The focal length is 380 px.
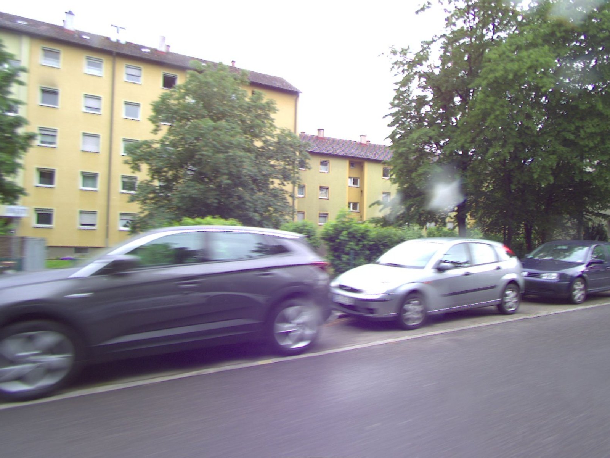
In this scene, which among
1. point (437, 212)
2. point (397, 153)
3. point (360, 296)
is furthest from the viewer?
point (397, 153)

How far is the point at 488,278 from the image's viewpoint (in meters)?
6.98

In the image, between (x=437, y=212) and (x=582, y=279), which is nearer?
(x=582, y=279)

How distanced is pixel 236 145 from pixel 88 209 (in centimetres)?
1514

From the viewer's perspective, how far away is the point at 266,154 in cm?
2265

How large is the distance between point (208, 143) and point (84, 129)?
14805 millimetres

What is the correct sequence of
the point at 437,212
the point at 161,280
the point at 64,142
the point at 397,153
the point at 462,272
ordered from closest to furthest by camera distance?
1. the point at 161,280
2. the point at 462,272
3. the point at 437,212
4. the point at 397,153
5. the point at 64,142

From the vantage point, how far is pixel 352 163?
141ft

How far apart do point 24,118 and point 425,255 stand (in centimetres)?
1521

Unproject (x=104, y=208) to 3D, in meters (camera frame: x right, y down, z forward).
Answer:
(-14.93, -1.44, 28.61)

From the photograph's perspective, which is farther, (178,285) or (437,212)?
(437,212)

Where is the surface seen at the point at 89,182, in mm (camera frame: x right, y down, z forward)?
(-16117, -3320, 28754)

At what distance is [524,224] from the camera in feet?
73.6

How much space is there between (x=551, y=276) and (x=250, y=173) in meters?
14.2

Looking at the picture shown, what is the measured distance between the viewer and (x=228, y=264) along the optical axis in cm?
444

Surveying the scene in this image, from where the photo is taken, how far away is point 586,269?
8.88 meters

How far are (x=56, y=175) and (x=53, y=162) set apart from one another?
0.93 meters

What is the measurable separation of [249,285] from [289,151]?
58.2 feet

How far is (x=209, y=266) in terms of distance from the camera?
4.31 meters

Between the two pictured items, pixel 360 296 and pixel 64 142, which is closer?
pixel 360 296

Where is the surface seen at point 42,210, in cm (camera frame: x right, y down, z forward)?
(-2026, -137, 2974)

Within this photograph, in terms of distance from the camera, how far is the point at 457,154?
16.8 m

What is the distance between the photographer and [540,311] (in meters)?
7.21
